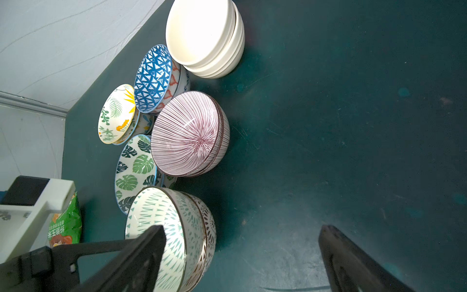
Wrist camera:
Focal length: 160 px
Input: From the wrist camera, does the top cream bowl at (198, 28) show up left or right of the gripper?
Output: It's left for the top cream bowl at (198, 28).
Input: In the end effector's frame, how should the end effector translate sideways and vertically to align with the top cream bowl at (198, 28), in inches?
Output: You'd move 2.5 inches left and 4.9 inches up.
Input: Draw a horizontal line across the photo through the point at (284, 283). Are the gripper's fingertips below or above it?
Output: In the photo, the gripper's fingertips are above the point at (284, 283).
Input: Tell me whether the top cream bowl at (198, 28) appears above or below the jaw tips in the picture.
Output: In the picture, the top cream bowl at (198, 28) is above the jaw tips.
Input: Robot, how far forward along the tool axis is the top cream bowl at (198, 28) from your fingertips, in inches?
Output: 10.1 inches ahead.
